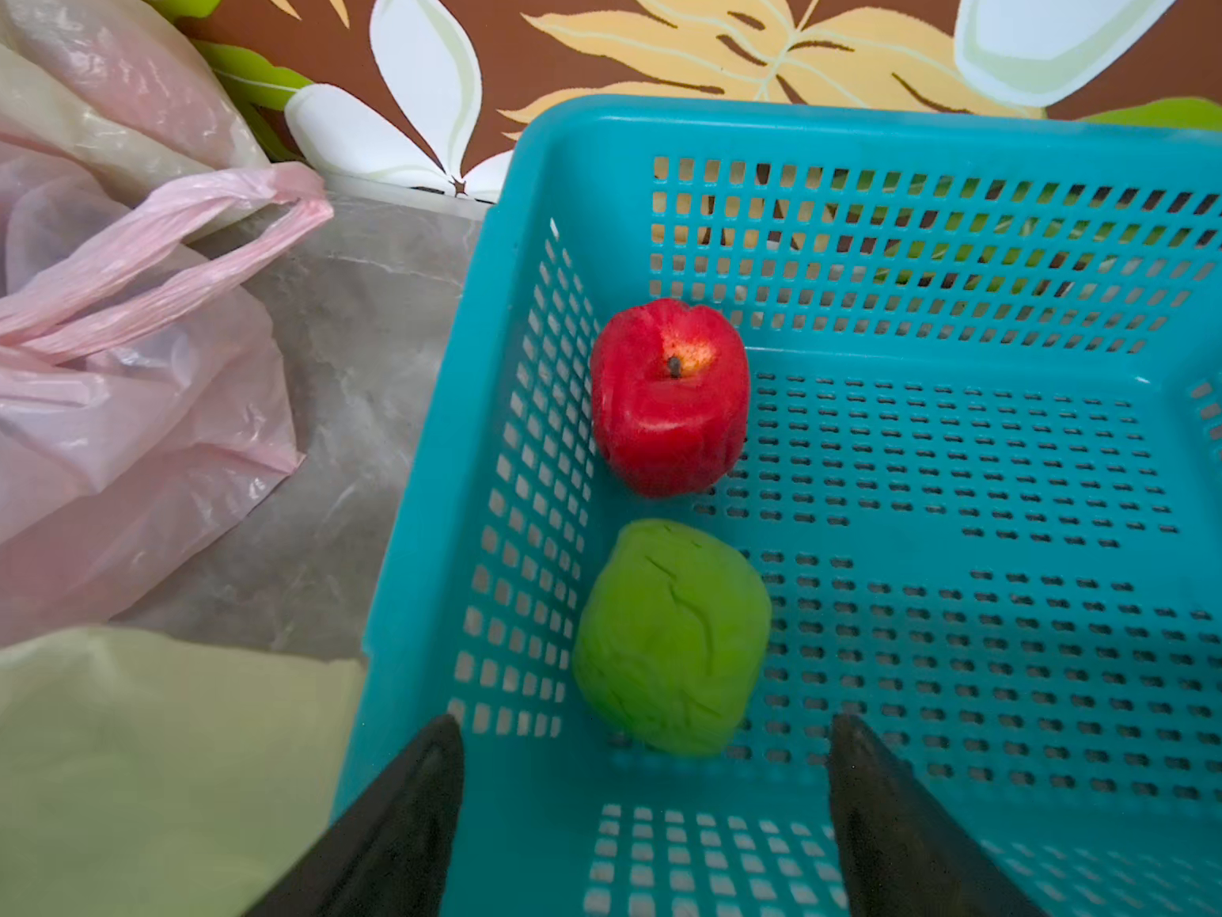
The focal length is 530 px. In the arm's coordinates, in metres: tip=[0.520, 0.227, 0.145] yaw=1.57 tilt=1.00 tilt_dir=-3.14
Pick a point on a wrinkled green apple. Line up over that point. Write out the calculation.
Wrinkled green apple: at (673, 628)
Going straight down, the gripper lands at: (641, 765)
Error right in the image: about 0.009 m
Error up in the image: about 0.033 m
Image right, in the arm's axes = (cos(yaw), sin(yaw)) = (cos(1.57), sin(1.57)) = (0.001, 1.000)
Image up, in the arm's axes = (-sin(yaw), cos(yaw)) = (-1.000, 0.001)
Move = error right * image right + error up * image up = 0.009 * (0.001, 1.000) + 0.033 * (-1.000, 0.001) = (-0.033, 0.009) m
Target = tip + move = (0.520, 0.227) + (-0.033, 0.009) = (0.487, 0.236) m
Length of the move = sqrt((-0.033)^2 + 0.009^2) = 0.034 m
Lined up before the move (within 0.02 m)? 0.034 >= 0.02, so no
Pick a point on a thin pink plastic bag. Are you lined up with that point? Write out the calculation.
Thin pink plastic bag: at (88, 413)
Going straight down, the gripper lands at: (641, 765)
Error right in the image: about -0.193 m
Error up in the image: about 0.094 m
Image right, in the arm's axes = (cos(yaw), sin(yaw)) = (cos(1.57), sin(1.57)) = (0.001, 1.000)
Image up, in the arm's axes = (-sin(yaw), cos(yaw)) = (-1.000, 0.001)
Move = error right * image right + error up * image up = -0.193 * (0.001, 1.000) + 0.094 * (-1.000, 0.001) = (-0.094, -0.193) m
Target = tip + move = (0.520, 0.227) + (-0.094, -0.193) = (0.426, 0.034) m
Length of the move = sqrt((-0.094)^2 + (-0.193)^2) = 0.215 m
Lined up (within 0.02 m)? 0.215 >= 0.02, so no
